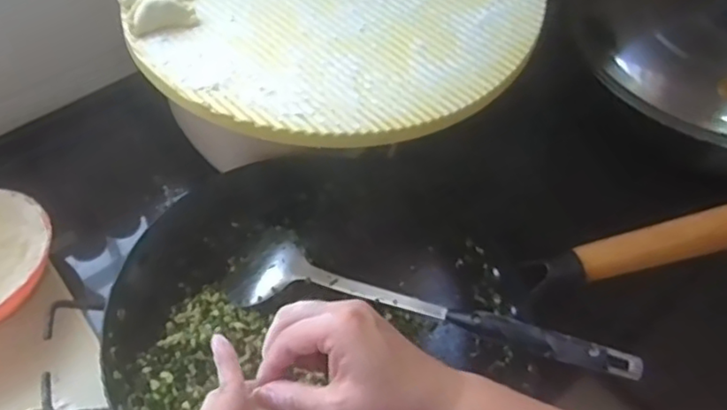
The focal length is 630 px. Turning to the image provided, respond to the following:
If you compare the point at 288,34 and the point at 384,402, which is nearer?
the point at 384,402

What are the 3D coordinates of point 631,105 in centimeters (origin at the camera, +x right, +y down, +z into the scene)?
(27.3, -10.5, 70.0)

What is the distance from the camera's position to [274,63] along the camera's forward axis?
537 millimetres

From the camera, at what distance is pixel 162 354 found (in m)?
0.525

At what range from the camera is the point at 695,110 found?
691mm

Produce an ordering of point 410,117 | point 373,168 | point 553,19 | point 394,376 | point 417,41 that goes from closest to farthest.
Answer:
point 394,376, point 410,117, point 417,41, point 373,168, point 553,19

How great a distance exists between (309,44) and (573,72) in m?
0.323

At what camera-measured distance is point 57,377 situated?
563mm

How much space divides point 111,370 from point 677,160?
601 mm

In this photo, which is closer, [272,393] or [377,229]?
[272,393]

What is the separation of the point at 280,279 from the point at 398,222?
5.72 inches

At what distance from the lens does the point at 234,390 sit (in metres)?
0.366

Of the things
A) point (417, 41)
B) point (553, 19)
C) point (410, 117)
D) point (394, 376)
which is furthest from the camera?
point (553, 19)

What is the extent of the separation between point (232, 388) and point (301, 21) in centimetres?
34.9

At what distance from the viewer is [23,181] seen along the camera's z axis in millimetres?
815

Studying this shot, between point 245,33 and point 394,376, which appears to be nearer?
point 394,376

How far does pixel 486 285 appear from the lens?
58.6 centimetres

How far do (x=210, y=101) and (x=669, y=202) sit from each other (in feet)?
1.745

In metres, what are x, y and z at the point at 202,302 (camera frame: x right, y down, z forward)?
(-0.151, 0.091, 0.574)

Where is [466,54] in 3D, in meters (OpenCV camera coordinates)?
(0.086, -0.131, 0.556)

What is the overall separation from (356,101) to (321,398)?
0.251 meters

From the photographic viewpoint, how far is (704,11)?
712mm

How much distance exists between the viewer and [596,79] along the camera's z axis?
716mm
